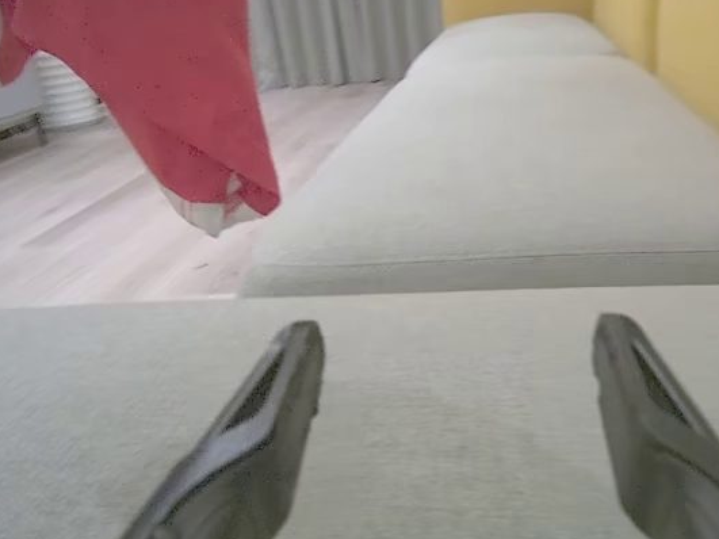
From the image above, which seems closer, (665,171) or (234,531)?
(234,531)

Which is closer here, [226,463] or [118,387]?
[226,463]

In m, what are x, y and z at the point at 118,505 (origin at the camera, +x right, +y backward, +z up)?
(-0.097, -0.285, -0.097)

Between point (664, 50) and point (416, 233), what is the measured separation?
1019mm

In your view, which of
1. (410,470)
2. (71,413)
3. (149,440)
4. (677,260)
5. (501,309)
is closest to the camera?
(410,470)

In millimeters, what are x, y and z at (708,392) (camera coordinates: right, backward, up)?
(163, -293, -57)

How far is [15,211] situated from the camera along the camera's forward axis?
2.185m

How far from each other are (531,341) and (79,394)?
0.246 m

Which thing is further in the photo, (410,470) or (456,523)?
(410,470)

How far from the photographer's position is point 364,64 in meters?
3.717

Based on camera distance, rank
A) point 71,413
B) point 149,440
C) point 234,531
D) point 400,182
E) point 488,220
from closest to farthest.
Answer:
point 234,531 < point 149,440 < point 71,413 < point 488,220 < point 400,182

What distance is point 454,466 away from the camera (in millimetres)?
272

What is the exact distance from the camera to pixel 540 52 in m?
1.550

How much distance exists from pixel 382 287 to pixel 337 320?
0.201 metres

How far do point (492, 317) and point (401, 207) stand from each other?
289 millimetres

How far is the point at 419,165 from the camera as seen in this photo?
0.767 m

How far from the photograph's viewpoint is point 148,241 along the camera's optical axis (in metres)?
1.791

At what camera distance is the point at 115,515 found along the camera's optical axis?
0.920 ft

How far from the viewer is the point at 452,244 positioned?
24.13 inches

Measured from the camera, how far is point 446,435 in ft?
0.956

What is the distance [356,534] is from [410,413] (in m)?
0.073

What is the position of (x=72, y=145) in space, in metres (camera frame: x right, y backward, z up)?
(-1.211, -3.044, 0.526)

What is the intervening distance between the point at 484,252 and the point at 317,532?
15.25 inches
